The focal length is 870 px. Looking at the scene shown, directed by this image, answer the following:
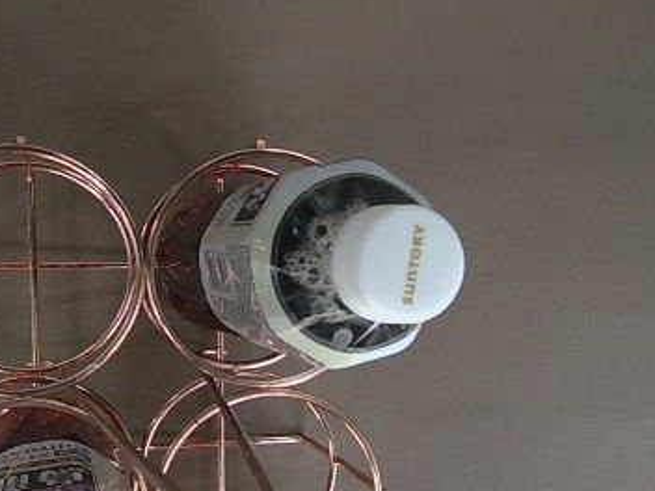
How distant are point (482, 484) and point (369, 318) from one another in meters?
0.253

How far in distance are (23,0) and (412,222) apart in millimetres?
282

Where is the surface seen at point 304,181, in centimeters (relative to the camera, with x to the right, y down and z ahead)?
(-0.7, -1.9, 25.4)

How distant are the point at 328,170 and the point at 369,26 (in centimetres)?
20.1

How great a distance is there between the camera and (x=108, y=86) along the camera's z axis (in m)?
0.421

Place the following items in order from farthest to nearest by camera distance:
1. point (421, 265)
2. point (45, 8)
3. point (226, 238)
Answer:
point (45, 8)
point (226, 238)
point (421, 265)

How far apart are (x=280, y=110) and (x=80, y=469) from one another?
0.217m

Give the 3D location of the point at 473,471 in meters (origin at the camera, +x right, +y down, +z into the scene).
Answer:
(0.074, 0.116, 0.442)

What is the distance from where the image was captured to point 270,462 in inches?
16.88

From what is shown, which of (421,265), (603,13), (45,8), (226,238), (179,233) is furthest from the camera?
(603,13)

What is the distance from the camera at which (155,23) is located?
424 millimetres

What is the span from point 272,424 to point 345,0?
0.212 meters

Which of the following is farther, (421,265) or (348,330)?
(348,330)

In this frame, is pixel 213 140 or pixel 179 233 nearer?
pixel 179 233

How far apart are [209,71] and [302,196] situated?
0.643 feet

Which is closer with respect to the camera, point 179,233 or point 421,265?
point 421,265

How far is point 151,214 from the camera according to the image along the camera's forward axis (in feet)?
1.360

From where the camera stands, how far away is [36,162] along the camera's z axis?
41.1 cm

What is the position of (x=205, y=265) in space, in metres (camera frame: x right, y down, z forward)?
(-0.044, 0.007, 0.311)

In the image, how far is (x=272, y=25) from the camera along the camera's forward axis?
43.1 cm

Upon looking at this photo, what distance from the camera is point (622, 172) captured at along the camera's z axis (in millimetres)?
452

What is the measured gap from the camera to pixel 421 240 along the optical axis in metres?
0.218

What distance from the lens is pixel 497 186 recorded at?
44.5cm
